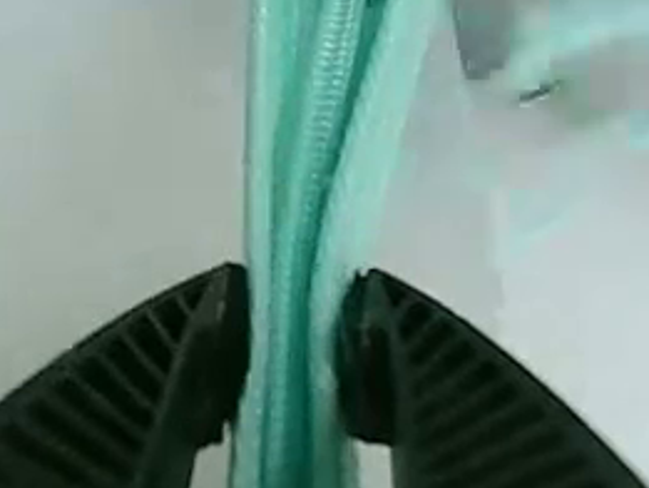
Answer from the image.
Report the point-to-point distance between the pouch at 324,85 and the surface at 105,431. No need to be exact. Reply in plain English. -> My estimate is 0.07 m.
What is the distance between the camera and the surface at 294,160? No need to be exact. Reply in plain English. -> Maybe 0.15 m.
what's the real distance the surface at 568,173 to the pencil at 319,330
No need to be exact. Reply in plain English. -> No pencil in view, so I can't say.
